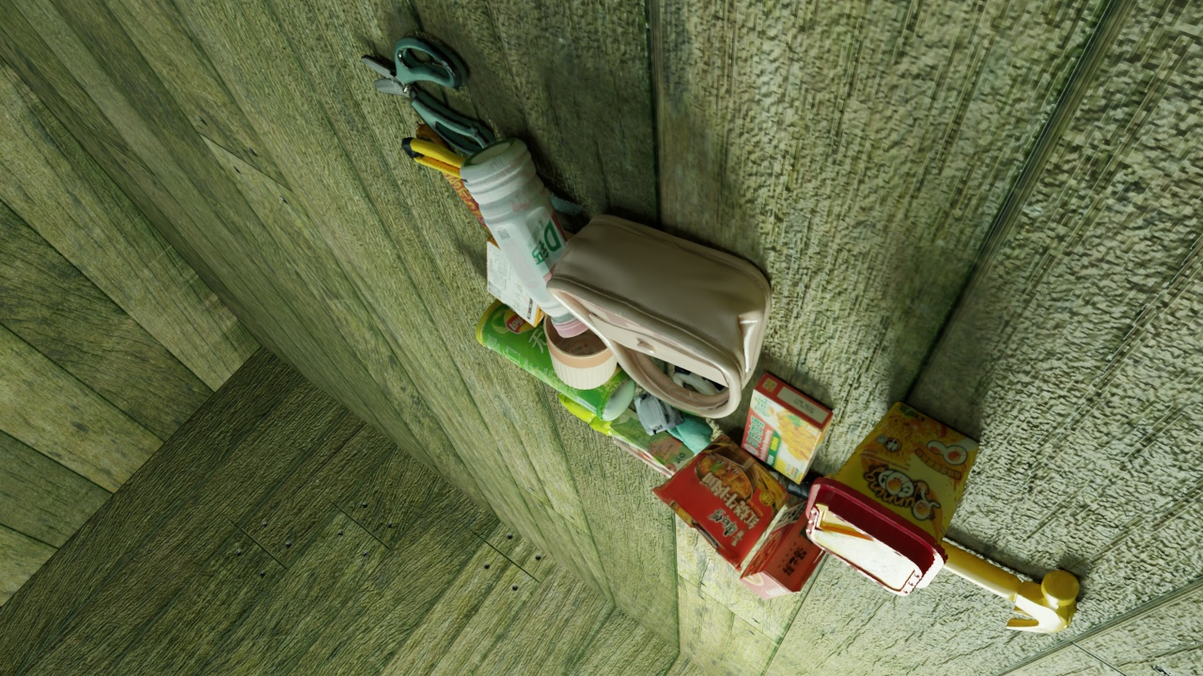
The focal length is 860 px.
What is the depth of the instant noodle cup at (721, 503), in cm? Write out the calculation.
Edges: (654, 487), (741, 568)
True span: about 14.0 cm
Apparent span = sqrt((741 - 654)^2 + (568 - 487)^2) = 119 px
Depth = focal length * true span / apparent span = 860 * 14.0 / 119 = 101.2 cm
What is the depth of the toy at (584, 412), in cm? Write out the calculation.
Edges: (558, 399), (611, 432)
True span: about 9.2 cm
Apparent span = sqrt((611 - 558)^2 + (432 - 399)^2) = 62 px
Depth = focal length * true span / apparent span = 860 * 9.2 / 62 = 127.6 cm
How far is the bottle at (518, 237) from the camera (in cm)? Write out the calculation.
Edges: (487, 148), (580, 334)
True span: about 20.0 cm
Apparent span = sqrt((580 - 487)^2 + (334 - 148)^2) = 208 px
Depth = focal length * true span / apparent span = 860 * 20.0 / 208 = 82.7 cm
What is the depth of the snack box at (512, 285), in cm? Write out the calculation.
Edges: (485, 244), (539, 324)
True span: about 10.8 cm
Apparent span = sqrt((539 - 485)^2 + (324 - 244)^2) = 97 px
Depth = focal length * true span / apparent span = 860 * 10.8 / 97 = 95.8 cm
